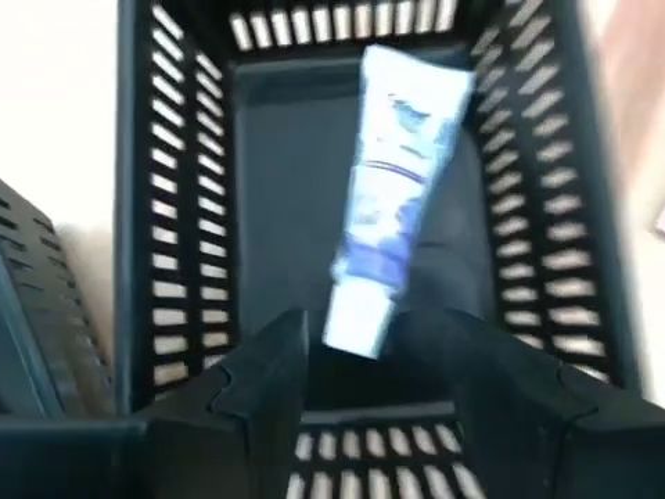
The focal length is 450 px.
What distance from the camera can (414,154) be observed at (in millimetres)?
139

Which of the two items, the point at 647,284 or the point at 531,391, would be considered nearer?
the point at 531,391

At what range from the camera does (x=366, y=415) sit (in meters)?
0.14

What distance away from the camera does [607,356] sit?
9.6 cm

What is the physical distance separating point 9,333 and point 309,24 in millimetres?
147

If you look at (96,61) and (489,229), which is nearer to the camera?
(489,229)

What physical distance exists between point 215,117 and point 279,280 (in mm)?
59

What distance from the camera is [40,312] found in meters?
0.11

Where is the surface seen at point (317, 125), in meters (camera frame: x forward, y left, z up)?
(0.161, 0.005, 0.044)

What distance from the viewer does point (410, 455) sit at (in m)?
0.12

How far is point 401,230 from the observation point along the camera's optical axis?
130 mm

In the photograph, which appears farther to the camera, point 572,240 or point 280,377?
point 572,240

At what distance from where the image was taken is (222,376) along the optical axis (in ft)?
0.23

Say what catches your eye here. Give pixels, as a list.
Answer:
- black mesh basket (166, 208)

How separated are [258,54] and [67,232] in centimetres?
9.3

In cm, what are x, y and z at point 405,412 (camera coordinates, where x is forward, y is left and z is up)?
(14.1, -2.3, -5.2)

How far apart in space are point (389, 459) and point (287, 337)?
57mm

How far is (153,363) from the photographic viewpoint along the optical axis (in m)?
0.10
